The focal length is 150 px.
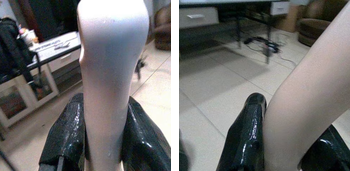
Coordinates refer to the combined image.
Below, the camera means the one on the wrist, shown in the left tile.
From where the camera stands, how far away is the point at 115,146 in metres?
0.065

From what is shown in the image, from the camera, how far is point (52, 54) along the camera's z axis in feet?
2.997

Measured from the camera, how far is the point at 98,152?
0.217ft

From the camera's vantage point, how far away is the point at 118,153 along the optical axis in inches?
2.66

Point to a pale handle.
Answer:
(111, 71)

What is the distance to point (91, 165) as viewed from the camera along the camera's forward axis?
73mm

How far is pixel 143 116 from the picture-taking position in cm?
6.2

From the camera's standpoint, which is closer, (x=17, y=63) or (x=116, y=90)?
(x=116, y=90)

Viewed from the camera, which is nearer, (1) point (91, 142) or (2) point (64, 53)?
(1) point (91, 142)

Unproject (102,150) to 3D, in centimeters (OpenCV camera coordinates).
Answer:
(0.8, 3.0, 6.5)

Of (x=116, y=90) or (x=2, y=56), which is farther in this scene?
(x=2, y=56)

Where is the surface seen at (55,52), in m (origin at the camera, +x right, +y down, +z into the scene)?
(-0.189, -0.210, 0.923)

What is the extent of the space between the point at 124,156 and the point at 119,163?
0.013 metres

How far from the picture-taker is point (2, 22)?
2.216 ft

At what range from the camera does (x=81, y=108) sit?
6.5 centimetres

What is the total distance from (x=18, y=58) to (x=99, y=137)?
2.347 ft

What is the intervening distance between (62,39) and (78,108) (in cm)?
122.3
